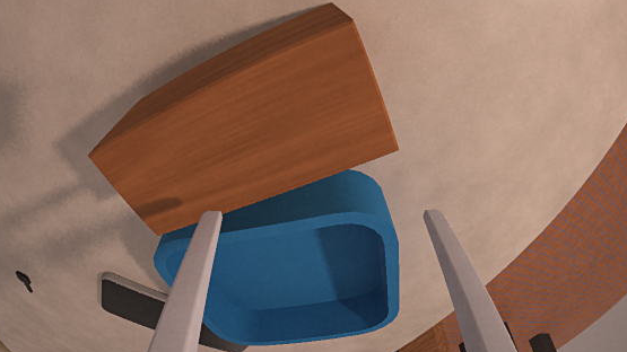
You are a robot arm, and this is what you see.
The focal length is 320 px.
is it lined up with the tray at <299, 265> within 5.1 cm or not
no

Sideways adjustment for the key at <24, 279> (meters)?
left by 0.321 m

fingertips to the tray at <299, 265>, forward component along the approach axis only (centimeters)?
6.3 cm

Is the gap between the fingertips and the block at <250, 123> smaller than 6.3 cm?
yes

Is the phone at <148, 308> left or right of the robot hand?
left

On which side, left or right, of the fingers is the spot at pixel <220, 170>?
left

